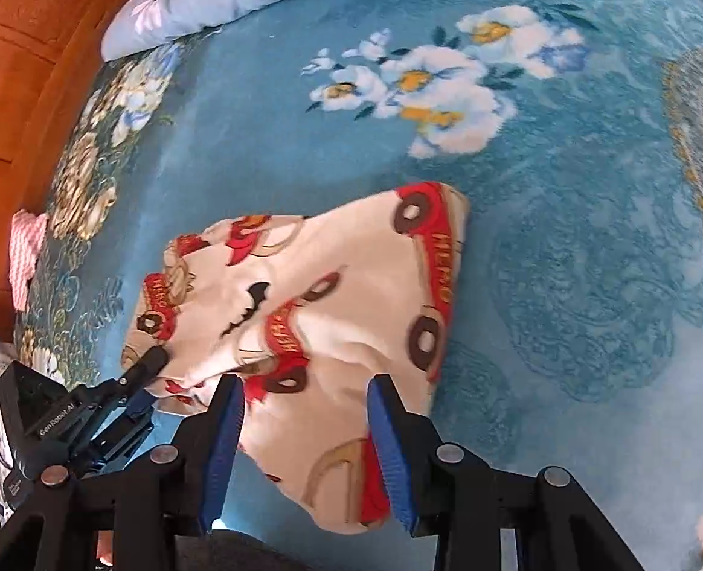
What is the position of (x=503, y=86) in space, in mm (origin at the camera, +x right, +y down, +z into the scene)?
(104, -129, 205)

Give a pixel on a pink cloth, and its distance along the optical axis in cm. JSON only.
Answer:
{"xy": [23, 261], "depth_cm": 55.1}

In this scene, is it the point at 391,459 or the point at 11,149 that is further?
the point at 11,149

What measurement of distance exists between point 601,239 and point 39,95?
39.04 inches

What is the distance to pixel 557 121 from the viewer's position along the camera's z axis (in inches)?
7.28

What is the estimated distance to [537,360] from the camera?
0.17 meters

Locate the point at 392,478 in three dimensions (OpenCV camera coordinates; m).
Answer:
(0.011, 0.048, 0.084)

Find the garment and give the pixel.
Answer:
(316, 308)

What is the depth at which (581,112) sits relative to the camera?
0.580 ft

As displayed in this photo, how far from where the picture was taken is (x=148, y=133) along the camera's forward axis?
41.7cm

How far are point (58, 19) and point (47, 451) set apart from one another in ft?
3.09

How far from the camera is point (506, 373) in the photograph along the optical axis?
0.18 meters

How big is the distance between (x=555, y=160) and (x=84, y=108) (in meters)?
0.89

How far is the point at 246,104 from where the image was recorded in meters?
0.33

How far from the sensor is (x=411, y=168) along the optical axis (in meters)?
0.23

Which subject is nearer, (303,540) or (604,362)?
(604,362)

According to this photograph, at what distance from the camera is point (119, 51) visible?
473 millimetres

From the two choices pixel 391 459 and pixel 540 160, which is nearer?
pixel 391 459

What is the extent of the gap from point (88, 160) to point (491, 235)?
66.3 cm
